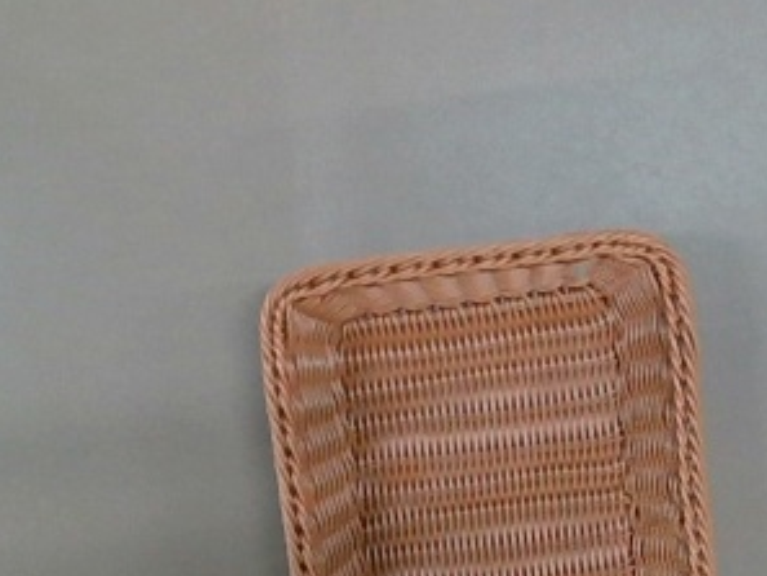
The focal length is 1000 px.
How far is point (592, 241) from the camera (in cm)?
56.0
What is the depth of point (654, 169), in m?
0.616
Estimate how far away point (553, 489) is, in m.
0.633
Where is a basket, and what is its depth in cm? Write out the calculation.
Location: (486, 437)
Opposite edges: (294, 557), (706, 508)
Apparent size = √((706 - 294)² + (557 - 508)²) = 415 px
Actual size ≈ 24.1 cm
Distance from the camera = focal length × actual size / apparent size = 1000 × 24.1 / 415 = 58.1 cm
